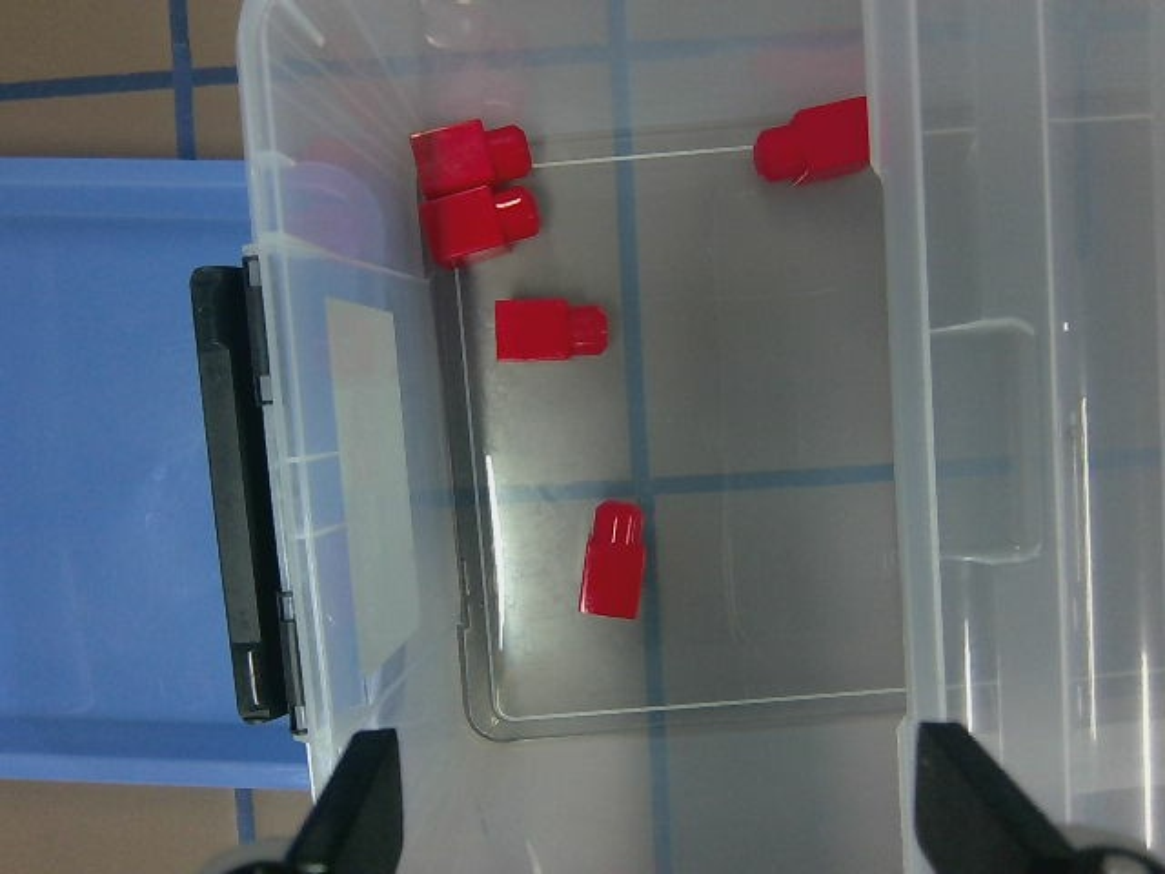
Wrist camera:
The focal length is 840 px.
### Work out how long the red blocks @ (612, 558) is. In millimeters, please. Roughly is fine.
61

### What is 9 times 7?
63

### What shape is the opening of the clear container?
Rectangular with rounded corners

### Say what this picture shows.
The picture shows a view from above of a clear plastic bin holding several red block-like pieces, with a blue object beside it.

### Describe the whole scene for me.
A clear plastic bin with a few red pieces scattered inside is seen from above, with dark gripper fingers at the bottom edge of the view. A blue tray or lid lies to the left, next to a black latch on the bin's side. The surface underneath is brown with blue lines crossing it.

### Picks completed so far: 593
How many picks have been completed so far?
593 picks have been completed so far.

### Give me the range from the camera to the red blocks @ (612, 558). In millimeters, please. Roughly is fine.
437

